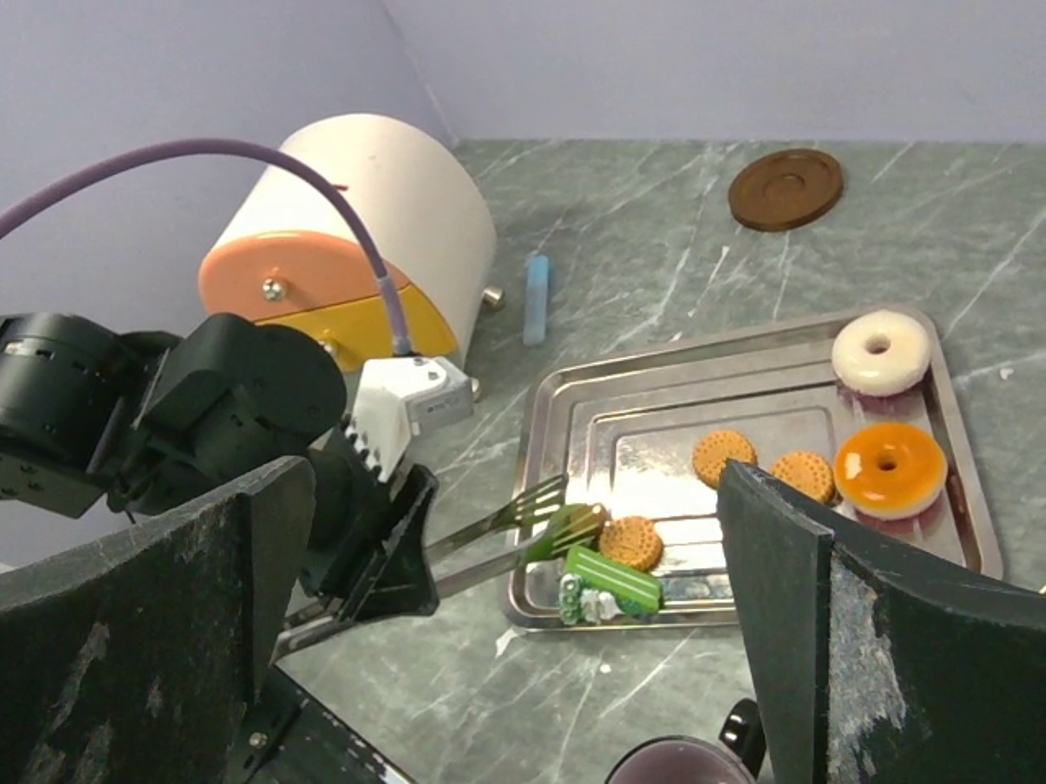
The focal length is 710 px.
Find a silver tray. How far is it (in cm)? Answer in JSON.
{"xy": [621, 409], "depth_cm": 63.7}
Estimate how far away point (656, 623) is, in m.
0.505
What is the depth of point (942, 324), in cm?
55.8
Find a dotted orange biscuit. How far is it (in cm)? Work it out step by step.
Pixel: (728, 441)
Opposite edges: (694, 471), (746, 439)
Size in pixels = √((746 - 694)² + (471 - 439)²) = 61 px
Physical size ≈ 4.7 cm
Distance = focal length · physical size / size in pixels = 710 · 4.7 / 61 = 54.7 cm
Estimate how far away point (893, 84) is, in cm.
66.3
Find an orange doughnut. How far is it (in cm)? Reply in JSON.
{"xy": [891, 458], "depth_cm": 48.1}
